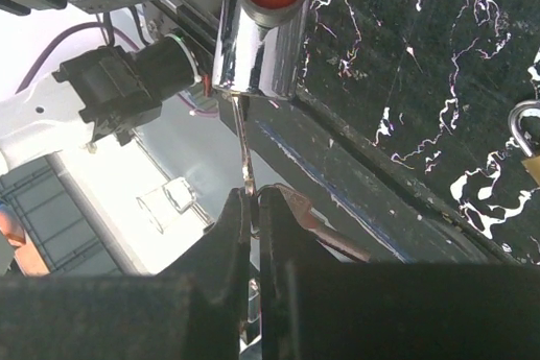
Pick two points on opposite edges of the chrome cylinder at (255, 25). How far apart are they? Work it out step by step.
Actual size ≈ 2.2 cm
Edges: (221, 20), (302, 33)
Size in pixels = √((302 - 221)² + (33 - 20)²) = 82 px
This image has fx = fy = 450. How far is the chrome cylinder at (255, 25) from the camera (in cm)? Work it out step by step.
Depth = focal length · actual size / size in pixels = 450 · 2.2 / 82 = 12.1 cm
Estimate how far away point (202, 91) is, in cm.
57.0
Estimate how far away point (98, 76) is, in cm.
44.0
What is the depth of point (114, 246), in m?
2.448
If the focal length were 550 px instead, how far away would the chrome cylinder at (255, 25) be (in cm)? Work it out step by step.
Depth = focal length · actual size / size in pixels = 550 · 2.2 / 82 = 14.8 cm
